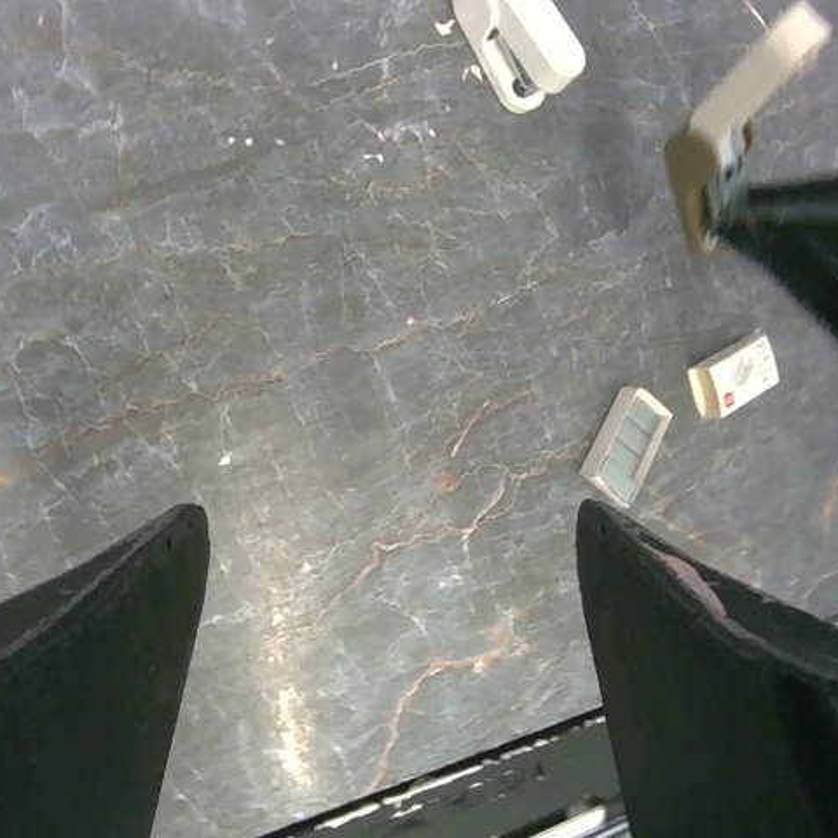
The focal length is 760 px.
Relative to the end effector, the small box @ x=732, y=376 falls on the right.
Projected onto the approach axis, the distance from the fingertips to the small box @ x=732, y=376 comes to 20.9 cm.
